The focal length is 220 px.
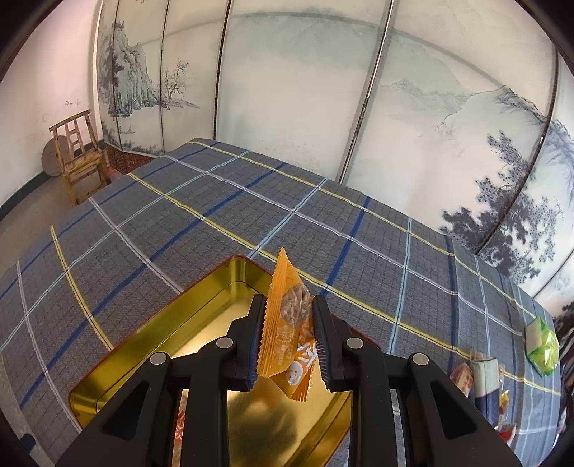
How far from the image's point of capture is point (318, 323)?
0.09 meters

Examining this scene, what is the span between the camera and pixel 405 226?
0.41 meters

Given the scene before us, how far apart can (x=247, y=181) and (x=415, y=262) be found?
0.35 metres

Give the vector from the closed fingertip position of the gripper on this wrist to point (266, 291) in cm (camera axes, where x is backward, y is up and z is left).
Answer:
(-10.0, -1.5, 2.4)

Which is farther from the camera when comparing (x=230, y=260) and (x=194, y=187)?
(x=194, y=187)

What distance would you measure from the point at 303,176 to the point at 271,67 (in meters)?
0.38

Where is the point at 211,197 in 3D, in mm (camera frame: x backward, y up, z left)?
(-363, 80, 133)

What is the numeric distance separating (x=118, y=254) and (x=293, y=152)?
0.56 metres

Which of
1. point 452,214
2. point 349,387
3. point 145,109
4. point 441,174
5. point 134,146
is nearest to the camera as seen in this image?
point 349,387

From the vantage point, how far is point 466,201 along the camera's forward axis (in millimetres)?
457

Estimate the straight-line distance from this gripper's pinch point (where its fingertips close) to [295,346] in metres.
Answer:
0.03

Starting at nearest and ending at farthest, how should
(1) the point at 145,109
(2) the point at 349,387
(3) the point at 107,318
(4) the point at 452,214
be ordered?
(2) the point at 349,387
(3) the point at 107,318
(4) the point at 452,214
(1) the point at 145,109

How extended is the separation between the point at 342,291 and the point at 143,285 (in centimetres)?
24.8

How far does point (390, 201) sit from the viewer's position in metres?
0.59

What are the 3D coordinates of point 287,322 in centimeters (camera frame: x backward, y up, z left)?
(-10.4, -3.9, 0.0)

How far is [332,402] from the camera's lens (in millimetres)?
172

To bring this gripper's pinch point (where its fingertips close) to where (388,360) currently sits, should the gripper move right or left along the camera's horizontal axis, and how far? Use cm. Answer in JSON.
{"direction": "right", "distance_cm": 3.7}

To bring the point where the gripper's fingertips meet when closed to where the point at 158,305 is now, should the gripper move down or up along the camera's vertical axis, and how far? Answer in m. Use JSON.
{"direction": "down", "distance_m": 0.033}

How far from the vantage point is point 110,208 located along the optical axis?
0.30 metres

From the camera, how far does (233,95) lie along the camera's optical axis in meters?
0.60

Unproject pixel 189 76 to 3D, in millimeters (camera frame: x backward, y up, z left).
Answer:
(-636, 673, 396)

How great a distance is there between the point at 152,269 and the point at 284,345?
0.22 meters

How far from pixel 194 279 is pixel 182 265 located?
0.094 ft

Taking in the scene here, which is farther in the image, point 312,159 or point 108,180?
point 108,180

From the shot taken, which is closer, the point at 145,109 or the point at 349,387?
the point at 349,387

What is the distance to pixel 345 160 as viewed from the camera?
1.918 ft

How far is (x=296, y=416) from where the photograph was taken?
0.519 feet
